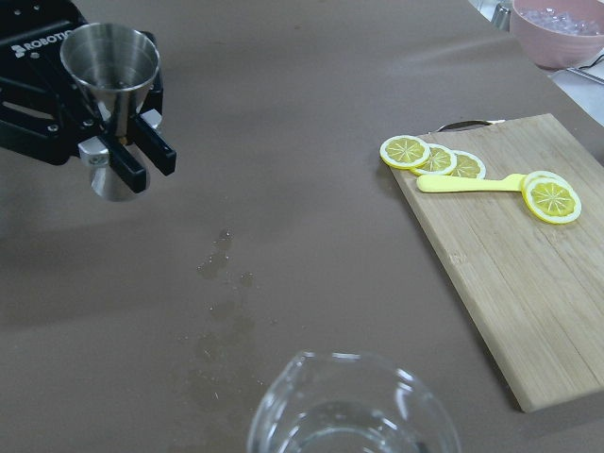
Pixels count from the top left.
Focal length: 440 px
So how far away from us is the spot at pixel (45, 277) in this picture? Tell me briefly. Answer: Somewhere near 431 mm.
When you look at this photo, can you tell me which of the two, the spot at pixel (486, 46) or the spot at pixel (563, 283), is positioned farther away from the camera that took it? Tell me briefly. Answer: Farther: the spot at pixel (486, 46)
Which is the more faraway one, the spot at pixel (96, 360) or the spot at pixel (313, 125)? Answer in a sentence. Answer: The more distant is the spot at pixel (313, 125).
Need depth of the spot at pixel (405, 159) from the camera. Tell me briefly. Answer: Depth: 508 mm.
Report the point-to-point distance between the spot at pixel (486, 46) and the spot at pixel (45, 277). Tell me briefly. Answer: About 715 mm, straight-line.
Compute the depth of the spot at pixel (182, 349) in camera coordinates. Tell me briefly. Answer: 385 mm or so.
